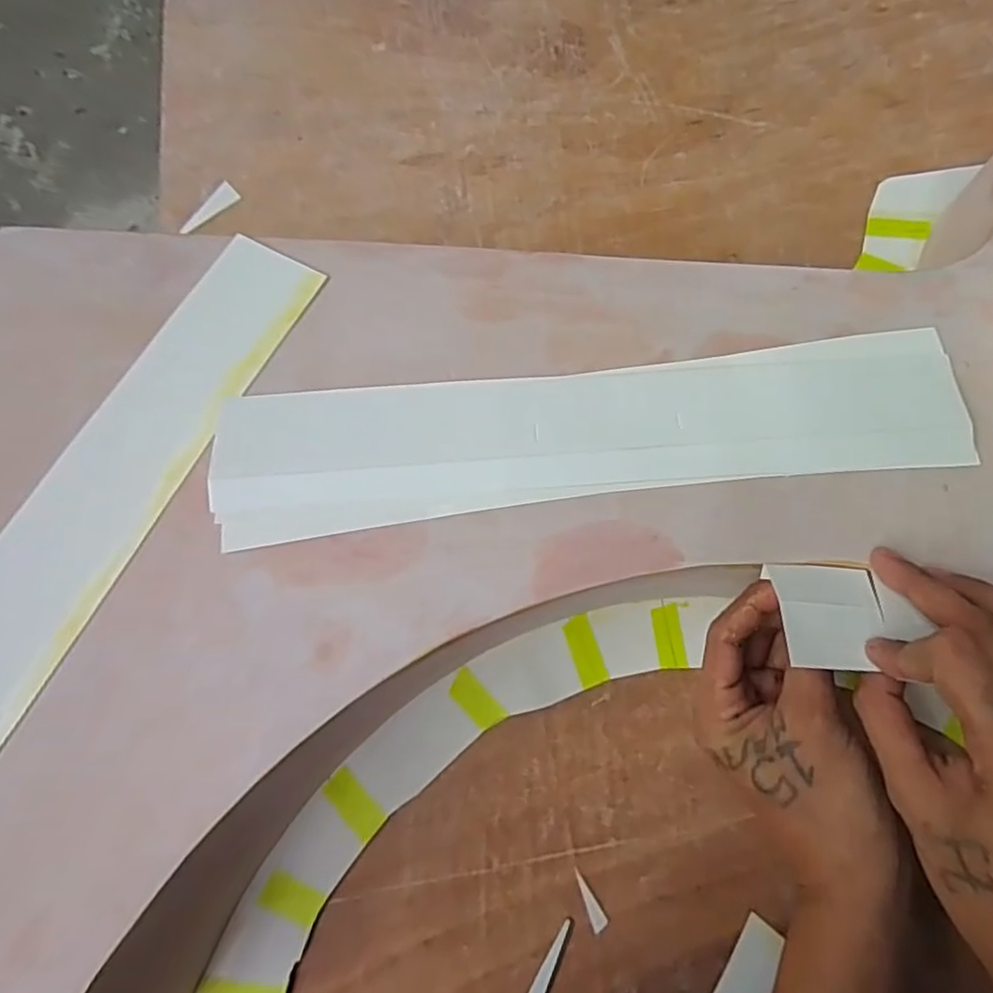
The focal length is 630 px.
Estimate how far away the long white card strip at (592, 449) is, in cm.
30.5
